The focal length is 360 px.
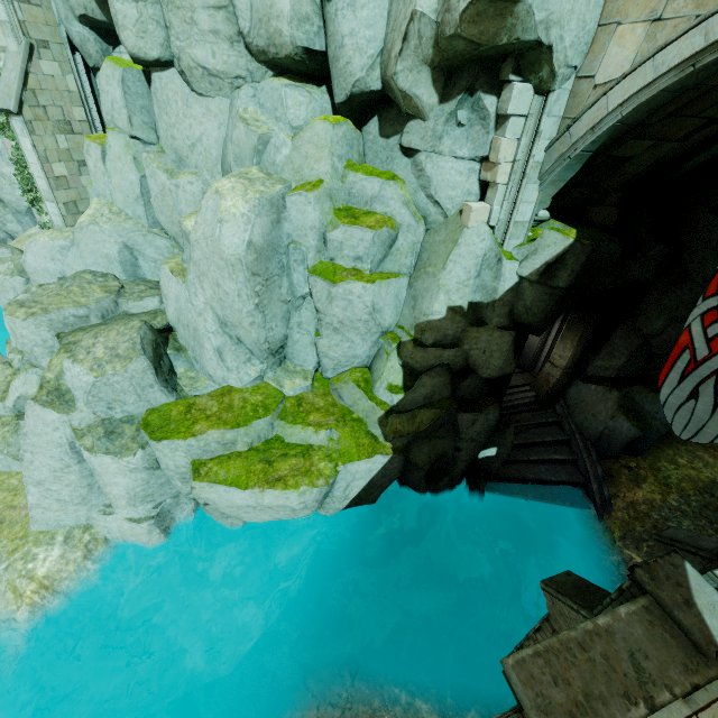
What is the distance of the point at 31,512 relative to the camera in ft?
29.8

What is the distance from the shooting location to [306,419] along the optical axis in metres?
9.81

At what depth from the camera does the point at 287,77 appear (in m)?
9.05

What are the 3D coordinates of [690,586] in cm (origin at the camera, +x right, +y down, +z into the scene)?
(421, 289, 456)

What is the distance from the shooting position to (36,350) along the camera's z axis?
32.7 feet

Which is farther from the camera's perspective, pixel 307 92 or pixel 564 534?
pixel 564 534

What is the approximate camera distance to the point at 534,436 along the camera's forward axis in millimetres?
12586

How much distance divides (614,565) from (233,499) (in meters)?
10.5

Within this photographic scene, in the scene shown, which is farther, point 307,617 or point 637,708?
point 307,617

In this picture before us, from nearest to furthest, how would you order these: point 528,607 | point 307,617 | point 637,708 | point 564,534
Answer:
point 637,708 < point 307,617 < point 528,607 < point 564,534

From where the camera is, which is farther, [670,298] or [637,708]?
[670,298]

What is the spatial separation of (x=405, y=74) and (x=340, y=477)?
921cm

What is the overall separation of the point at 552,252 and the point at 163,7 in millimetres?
10741

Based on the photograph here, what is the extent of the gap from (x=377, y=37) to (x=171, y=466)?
426 inches

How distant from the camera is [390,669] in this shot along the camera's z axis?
26.5ft

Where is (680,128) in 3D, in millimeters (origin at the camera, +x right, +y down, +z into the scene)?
(6113, -4385, 6828)

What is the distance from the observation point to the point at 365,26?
24.9ft

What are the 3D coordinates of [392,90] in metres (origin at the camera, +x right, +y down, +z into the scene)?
(0.74, -6.03, 8.06)

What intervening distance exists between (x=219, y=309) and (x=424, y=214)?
5726 millimetres

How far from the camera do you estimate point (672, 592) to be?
4484mm

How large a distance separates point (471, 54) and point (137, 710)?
47.3 ft

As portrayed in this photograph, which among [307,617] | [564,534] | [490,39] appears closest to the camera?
[490,39]

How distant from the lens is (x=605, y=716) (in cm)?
366
